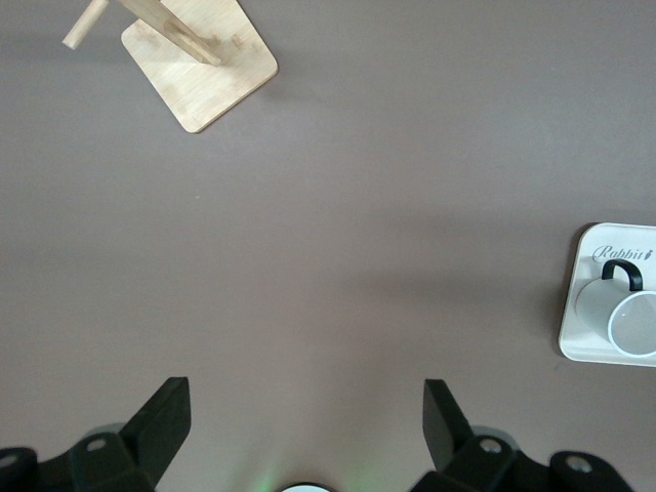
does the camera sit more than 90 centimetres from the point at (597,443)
nope
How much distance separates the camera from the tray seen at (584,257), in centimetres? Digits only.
59.5
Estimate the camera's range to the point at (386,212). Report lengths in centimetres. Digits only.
59.1
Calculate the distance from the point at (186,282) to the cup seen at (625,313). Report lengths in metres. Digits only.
0.657
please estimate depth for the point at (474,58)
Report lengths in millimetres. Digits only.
546
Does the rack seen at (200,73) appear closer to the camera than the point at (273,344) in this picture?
yep
